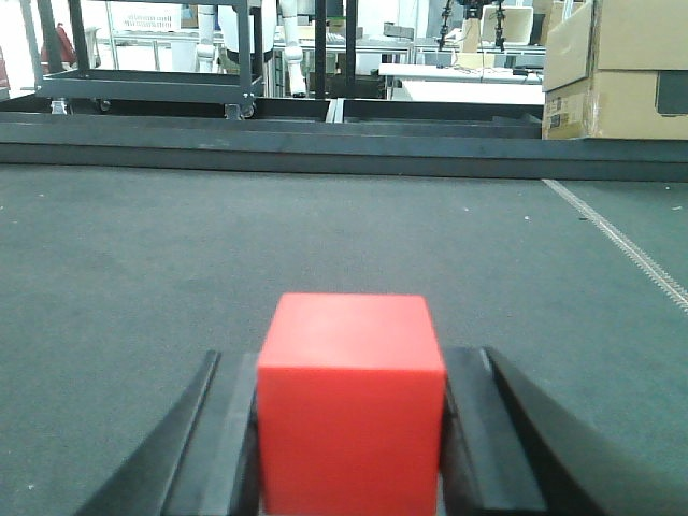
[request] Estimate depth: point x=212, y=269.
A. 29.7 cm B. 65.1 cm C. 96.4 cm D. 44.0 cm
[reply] B
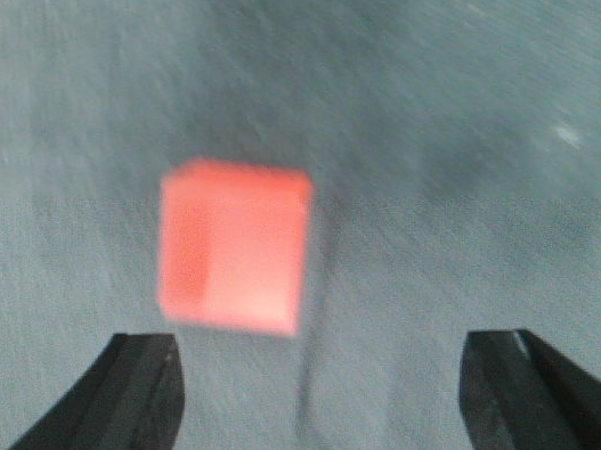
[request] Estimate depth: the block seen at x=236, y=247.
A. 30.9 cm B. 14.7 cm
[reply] B
